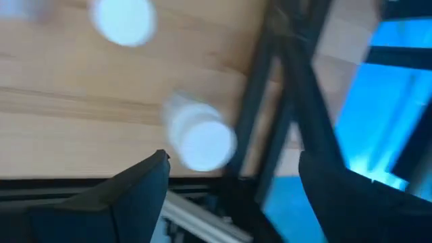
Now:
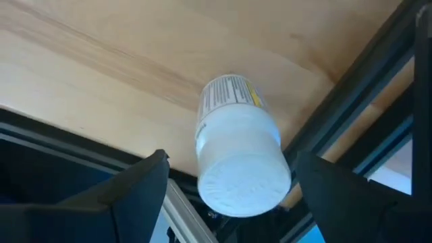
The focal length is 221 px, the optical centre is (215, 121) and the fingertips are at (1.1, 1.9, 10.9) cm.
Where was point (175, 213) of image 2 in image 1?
[177, 209]
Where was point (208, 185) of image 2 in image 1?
[187, 155]
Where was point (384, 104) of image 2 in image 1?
[279, 78]
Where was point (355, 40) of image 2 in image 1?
[245, 45]
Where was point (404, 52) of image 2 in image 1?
[272, 50]
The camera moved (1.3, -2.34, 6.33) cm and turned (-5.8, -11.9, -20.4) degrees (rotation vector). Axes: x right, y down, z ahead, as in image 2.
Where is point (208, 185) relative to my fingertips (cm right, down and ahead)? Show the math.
In image 1: (187, 155)
Lens distortion: small
Without the rotation = (187, 155) rotated by (5.8, 11.9, 20.4) degrees = (226, 129)
Parallax in y = 129 − 185 = -56 px
Pixels from centre = 129 − 121 = 8 px
Depth = (focal length × move down − pixels from centre × move ahead) / parallax = (221 × (-2.34) − 8 × 6.33) / (-56) = (-517.14 − 50.64) / (-56) = -567.78 / (-56) = 10.1 cm
Right of the camera = (x − centre x) × depth / focal length = (208 − 215) × 10.1 / 221 = -0.3 cm
Down from the camera = (y − centre y) × depth / focal length = (185 − 121) × 10.1 / 221 = 2.9 cm
Offset = (right, down, depth) − fingertips = (-0.3, 2.9, 10.1) − (1.1, 1.9, 10.9) = (-1.4, 1.0, -0.8) cm
If I closed now, would that point be between the fingertips? yes
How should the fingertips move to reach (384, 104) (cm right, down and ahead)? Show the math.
In image 1: (279, 78)
Lens distortion: small
Without the rotation = (279, 78) rotated by (5.8, 11.9, 20.4) degrees = (351, 86)
Parallax in x = 351 − 384 = -33 px
Pixels from centre = 351 − 215 = 136 px
Depth = (focal length × move right − pixels from centre × move ahead) / parallax = (221 × 1.3 − 136 × 6.33) / (-33) = (287.3 − 860.88) / (-33) = -573.58 / (-33) = 17.4 cm
Right of the camera ≈ 13.5 cm
Down from the camera ≈ -1.4 cm
Offset = (right, down, depth) − fingertips = (13.5, -1.4, 17.4) − (1.1, 1.9, 10.9) = (12.4, -3.3, 6.5) cm
If I closed now, would that point be between the fingertips? no
